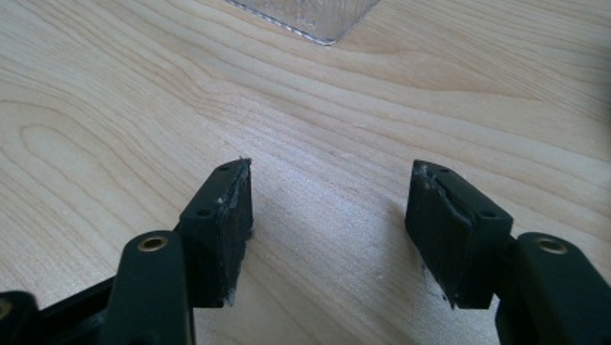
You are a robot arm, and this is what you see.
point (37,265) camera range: 0.100 m
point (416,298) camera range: 0.097 m
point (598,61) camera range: 0.148 m
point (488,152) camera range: 0.122 m
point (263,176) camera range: 0.116 m
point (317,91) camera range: 0.137 m
